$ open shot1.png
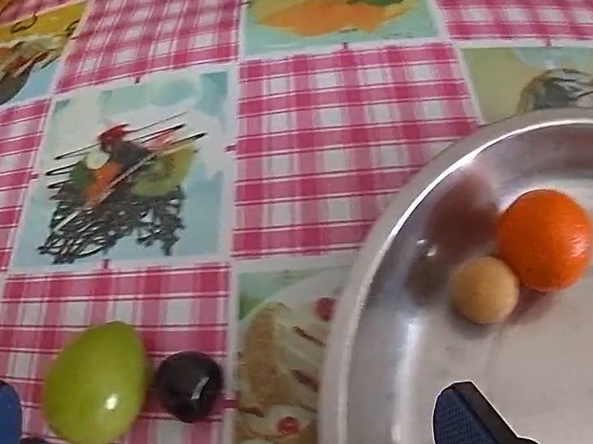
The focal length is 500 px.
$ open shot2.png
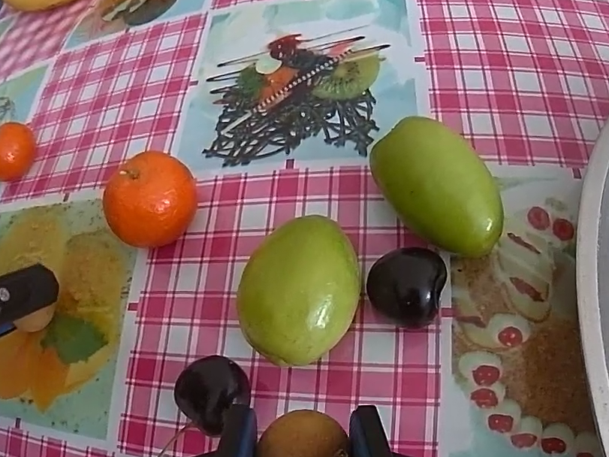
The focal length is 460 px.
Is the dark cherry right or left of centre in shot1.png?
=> left
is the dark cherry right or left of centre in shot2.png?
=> right
